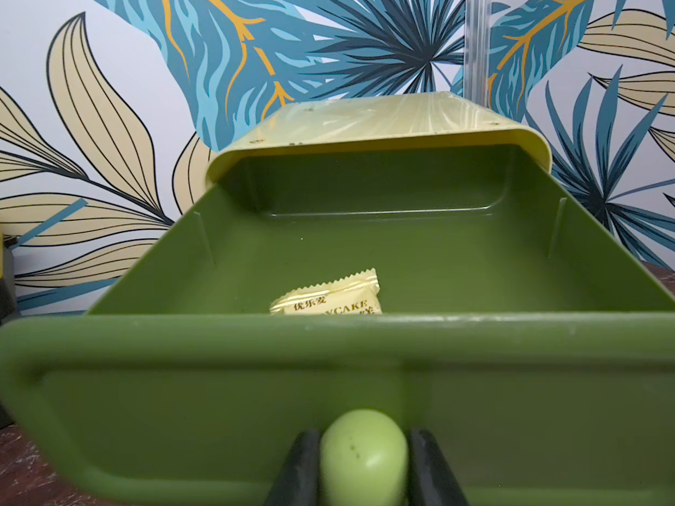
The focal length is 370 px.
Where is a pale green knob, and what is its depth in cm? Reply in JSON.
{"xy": [365, 443], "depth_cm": 8.3}
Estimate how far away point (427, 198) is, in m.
0.260
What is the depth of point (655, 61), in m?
0.498
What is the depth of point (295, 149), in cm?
20.2
